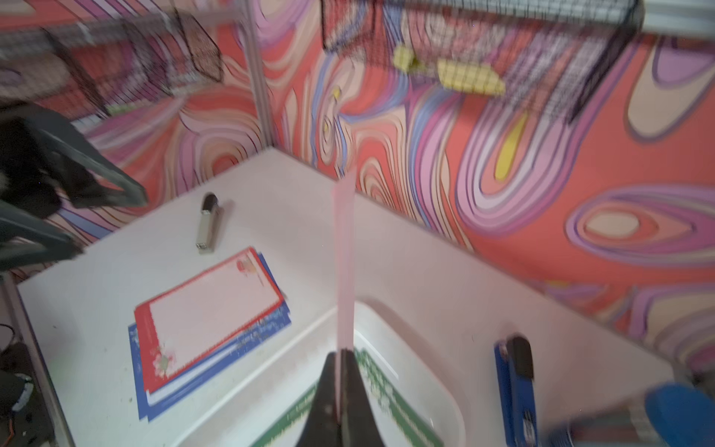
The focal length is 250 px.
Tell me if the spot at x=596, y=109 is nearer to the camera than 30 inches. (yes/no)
yes
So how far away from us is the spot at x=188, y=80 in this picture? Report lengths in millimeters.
Roughly 616 millimeters from the viewpoint.
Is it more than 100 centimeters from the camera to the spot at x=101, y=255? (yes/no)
no
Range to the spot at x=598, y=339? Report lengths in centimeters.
The spot at x=598, y=339 sits about 49.7 centimeters away.
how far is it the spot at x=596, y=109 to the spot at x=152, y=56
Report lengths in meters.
About 0.884 meters, straight-line.
